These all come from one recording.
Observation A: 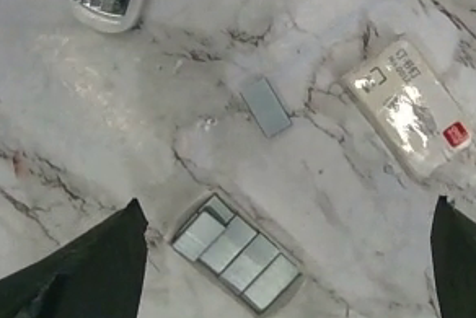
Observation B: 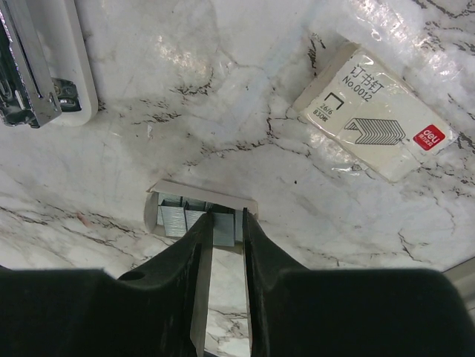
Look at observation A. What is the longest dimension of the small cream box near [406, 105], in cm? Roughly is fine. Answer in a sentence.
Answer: That's around 5 centimetres.
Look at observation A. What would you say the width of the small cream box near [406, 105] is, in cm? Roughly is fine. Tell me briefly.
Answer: 3 centimetres
